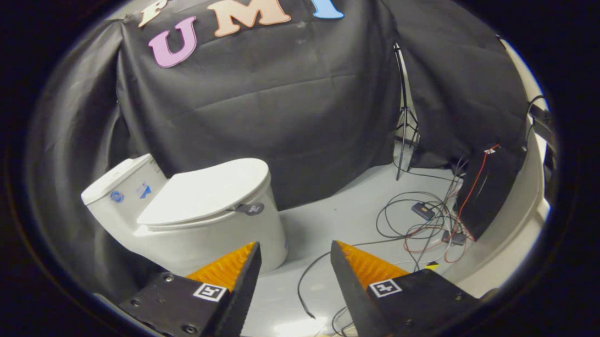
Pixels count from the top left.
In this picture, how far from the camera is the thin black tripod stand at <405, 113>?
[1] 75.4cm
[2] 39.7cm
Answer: 1
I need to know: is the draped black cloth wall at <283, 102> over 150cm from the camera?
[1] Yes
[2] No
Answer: 2
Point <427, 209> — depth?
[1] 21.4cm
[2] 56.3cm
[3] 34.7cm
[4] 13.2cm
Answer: 2
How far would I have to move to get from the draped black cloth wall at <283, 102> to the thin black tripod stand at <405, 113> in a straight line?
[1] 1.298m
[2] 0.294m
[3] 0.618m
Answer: 3
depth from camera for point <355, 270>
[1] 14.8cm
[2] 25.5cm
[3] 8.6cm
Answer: 3
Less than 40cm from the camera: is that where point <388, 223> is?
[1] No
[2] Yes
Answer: 1
